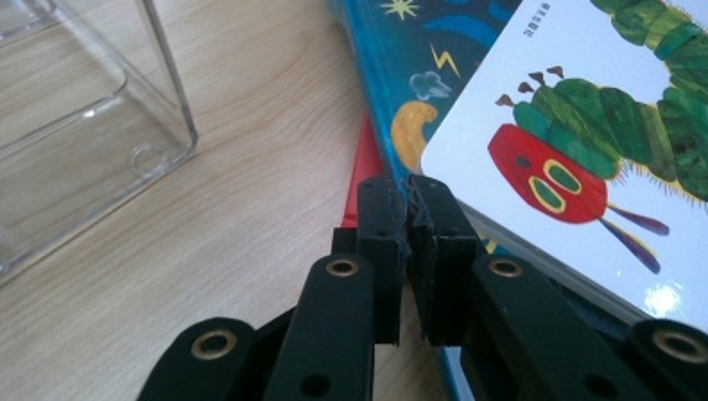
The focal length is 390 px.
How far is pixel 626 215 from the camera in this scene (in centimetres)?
12.7

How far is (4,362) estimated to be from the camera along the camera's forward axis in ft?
0.398

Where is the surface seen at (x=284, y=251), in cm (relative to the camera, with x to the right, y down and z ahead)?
(-2.7, 1.9, 14.9)

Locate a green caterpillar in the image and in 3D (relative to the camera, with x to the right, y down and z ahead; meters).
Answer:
(626, 122), at (0.103, -0.029, 0.144)

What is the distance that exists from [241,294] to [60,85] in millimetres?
123

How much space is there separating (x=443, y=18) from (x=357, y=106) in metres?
0.056

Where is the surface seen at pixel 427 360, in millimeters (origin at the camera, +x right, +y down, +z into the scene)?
(26, 57, 137)

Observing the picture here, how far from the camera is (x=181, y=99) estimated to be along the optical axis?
0.136m

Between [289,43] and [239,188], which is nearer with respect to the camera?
[239,188]

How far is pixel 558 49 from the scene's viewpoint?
0.157 metres

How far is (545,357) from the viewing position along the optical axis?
0.168ft

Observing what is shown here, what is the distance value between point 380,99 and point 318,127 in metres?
0.037

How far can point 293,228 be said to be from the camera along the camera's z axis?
0.153 m

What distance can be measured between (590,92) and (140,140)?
0.592ft

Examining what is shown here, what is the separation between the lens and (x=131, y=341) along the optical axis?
5.06 inches

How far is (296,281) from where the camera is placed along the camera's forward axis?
144 mm

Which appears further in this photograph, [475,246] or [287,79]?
[287,79]

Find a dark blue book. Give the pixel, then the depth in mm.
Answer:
(429, 68), 162 mm

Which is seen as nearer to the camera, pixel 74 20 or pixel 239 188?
pixel 239 188
